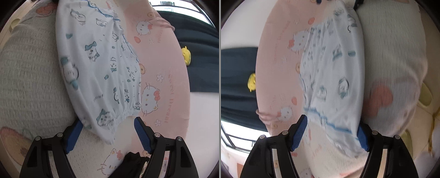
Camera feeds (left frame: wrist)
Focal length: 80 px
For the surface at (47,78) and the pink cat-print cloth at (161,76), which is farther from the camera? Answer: pink cat-print cloth at (161,76)
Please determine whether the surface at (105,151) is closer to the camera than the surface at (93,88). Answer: No
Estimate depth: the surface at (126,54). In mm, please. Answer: 262
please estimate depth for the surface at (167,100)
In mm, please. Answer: 476
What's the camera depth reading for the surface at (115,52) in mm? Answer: 191
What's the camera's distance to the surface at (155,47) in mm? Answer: 481
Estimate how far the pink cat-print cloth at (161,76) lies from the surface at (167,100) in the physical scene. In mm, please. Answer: 169
